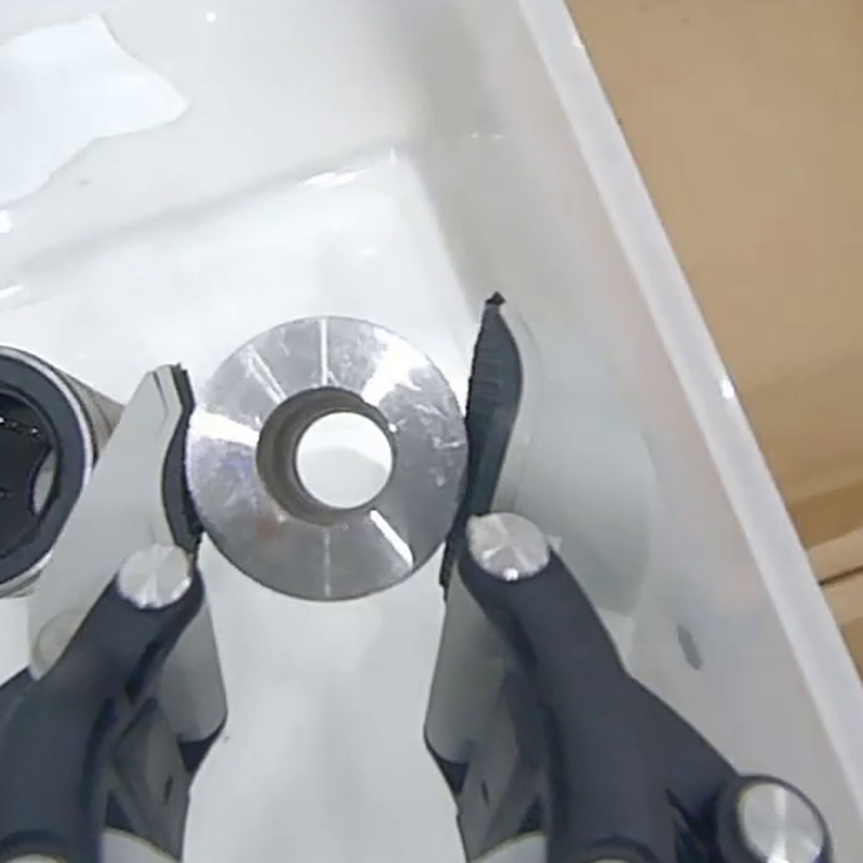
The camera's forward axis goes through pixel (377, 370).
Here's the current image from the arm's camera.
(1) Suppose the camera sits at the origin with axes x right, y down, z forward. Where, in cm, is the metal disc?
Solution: (-0.4, 2.6, 10.6)
